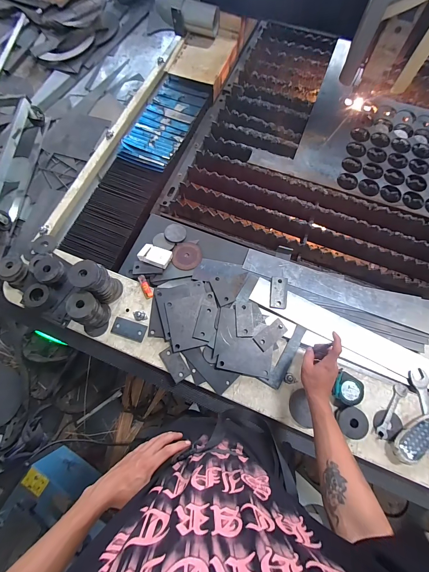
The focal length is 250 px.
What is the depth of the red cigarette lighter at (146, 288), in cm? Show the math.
Edge pixels: (140, 275), (151, 299)
Real size across the line of sight ≈ 8.2 cm
Size in pixels = √((151 − 140)² + (299 − 275)²) = 26 px
Distance from the camera = focal length × real size / size in pixels = 250 × 8.2 / 26 = 78.8 cm
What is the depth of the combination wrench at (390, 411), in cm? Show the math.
Edge pixels: (402, 384), (380, 439)
Real size across the line of sight ≈ 15.8 cm
Size in pixels = √((402 − 380)² + (439 − 384)²) = 59 px
Distance from the camera = focal length × real size / size in pixels = 250 × 15.8 / 59 = 66.9 cm
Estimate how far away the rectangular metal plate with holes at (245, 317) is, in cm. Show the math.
Edge pixels: (243, 302), (245, 337)
Real size across the line of sight ≈ 10.5 cm
Size in pixels = √((245 − 243)² + (337 − 302)²) = 35 px
Distance from the camera = focal length × real size / size in pixels = 250 × 10.5 / 35 = 75.0 cm
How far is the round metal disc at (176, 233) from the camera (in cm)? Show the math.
Edge pixels: (163, 233), (186, 233)
Real size across the line of sight ≈ 7.9 cm
Size in pixels = 186 − 163 = 23 px
Distance from the camera = focal length × real size / size in pixels = 250 × 7.9 / 23 = 85.9 cm
